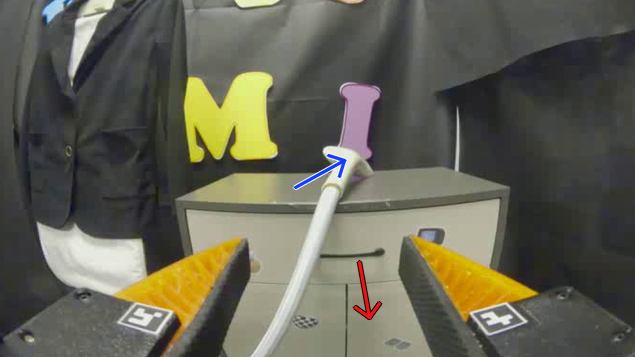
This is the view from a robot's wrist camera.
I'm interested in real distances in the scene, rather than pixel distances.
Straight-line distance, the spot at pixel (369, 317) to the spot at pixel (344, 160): 13.1 in.
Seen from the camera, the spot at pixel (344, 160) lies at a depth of 21.3 in.
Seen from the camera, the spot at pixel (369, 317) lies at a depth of 18.9 in.
